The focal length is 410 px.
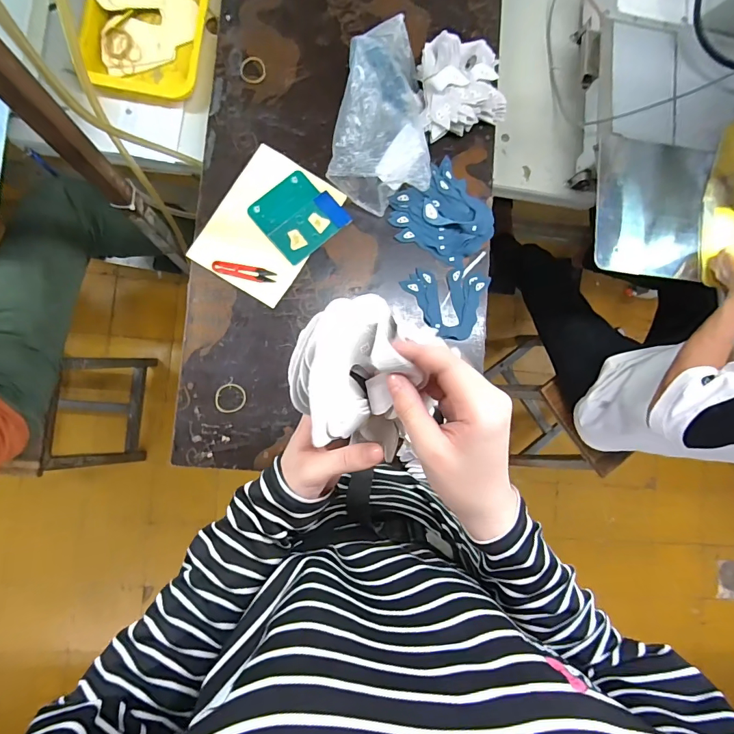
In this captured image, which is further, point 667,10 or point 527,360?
point 527,360

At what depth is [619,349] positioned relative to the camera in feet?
2.86

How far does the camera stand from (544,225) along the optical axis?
141.8 centimetres

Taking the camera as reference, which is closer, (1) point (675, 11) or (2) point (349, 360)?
(2) point (349, 360)

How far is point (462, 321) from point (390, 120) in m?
0.34

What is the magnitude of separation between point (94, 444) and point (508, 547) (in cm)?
132.5

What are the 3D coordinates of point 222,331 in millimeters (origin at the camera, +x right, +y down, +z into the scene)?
(-230, -57, 655)

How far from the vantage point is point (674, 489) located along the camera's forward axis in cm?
151.4

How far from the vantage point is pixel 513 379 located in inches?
53.32

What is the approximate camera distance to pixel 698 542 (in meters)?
1.51

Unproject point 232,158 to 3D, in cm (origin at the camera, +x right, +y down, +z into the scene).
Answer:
(-22.2, -34.3, 67.6)

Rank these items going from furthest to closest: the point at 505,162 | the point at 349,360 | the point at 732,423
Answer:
the point at 505,162
the point at 732,423
the point at 349,360

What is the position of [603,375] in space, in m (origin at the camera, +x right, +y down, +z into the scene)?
(0.494, 0.017, 0.857)

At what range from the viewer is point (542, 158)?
2.663 feet

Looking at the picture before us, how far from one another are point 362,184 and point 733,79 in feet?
2.25

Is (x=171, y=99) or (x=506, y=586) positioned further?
(x=171, y=99)

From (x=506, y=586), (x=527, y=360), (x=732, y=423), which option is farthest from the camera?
(x=527, y=360)

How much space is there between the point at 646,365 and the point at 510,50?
683 mm

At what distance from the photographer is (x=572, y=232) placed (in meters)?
1.38

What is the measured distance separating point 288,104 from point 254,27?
142mm

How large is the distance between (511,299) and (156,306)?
1.21 metres

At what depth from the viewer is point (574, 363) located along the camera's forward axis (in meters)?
0.91

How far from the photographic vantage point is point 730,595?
152.8 centimetres
